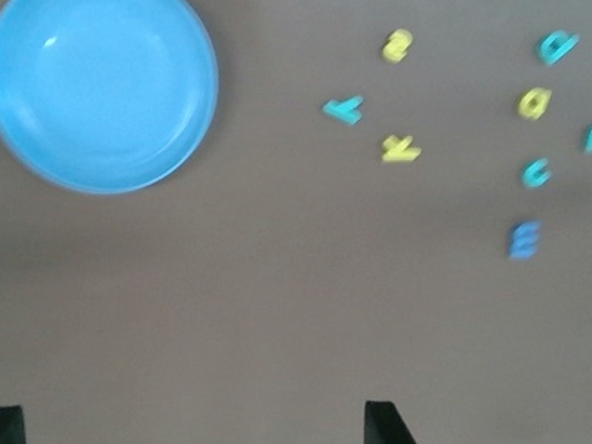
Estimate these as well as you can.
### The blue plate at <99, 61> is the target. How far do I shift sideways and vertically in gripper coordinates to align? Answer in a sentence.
To center the blue plate at <99, 61> on the tool axis, the gripper moves 11.0 centimeters left and 15.2 centimeters up.

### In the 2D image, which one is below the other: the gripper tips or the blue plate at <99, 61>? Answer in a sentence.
In the 2D image, the gripper tips are below the blue plate at <99, 61>.

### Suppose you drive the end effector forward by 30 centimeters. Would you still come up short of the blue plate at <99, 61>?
yes

